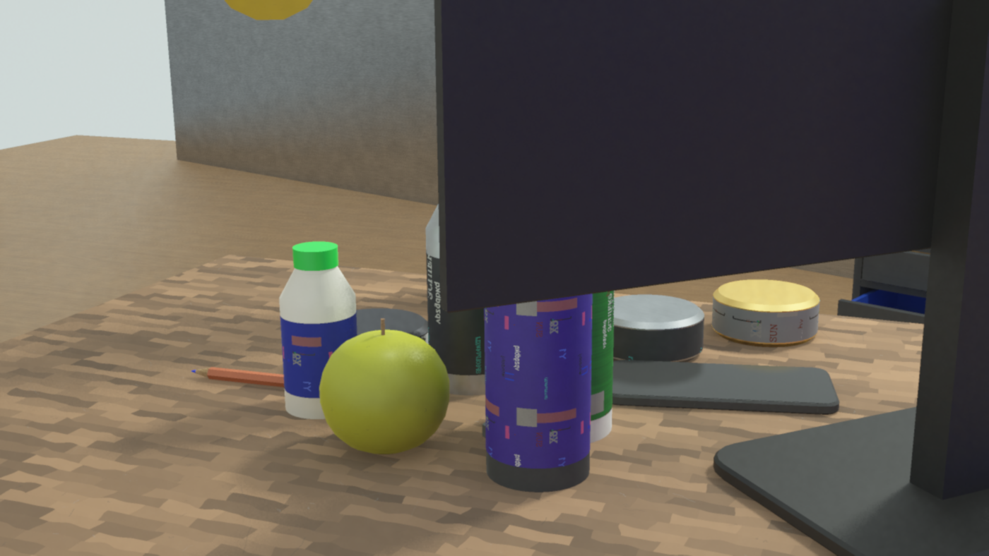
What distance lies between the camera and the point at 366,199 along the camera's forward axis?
15.796 ft

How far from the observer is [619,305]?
3.035 ft

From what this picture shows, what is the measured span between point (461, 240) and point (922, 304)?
1.971 m

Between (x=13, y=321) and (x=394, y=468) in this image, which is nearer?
(x=394, y=468)

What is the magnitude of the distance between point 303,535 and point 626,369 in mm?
311

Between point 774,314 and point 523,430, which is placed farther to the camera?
point 774,314

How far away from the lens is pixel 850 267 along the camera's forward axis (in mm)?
3550

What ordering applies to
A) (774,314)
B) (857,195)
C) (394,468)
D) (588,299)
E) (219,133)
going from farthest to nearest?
(219,133) > (774,314) > (394,468) > (588,299) > (857,195)

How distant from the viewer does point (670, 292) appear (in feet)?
11.226

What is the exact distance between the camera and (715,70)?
550mm

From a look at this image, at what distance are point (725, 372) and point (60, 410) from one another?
470mm

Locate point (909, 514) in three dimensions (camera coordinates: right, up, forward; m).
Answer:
(0.222, -0.127, 0.627)

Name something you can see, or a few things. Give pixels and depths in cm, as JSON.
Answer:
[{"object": "pencil", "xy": [242, 376], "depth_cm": 85.7}, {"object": "can", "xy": [657, 329], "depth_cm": 87.7}]

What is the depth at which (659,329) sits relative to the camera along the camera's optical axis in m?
0.877

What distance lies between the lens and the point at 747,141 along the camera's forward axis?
0.567 meters

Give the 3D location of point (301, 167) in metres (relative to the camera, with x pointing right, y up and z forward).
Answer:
(-0.856, 0.490, 5.198)

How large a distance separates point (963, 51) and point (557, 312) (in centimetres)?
24.9

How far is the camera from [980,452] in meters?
0.647
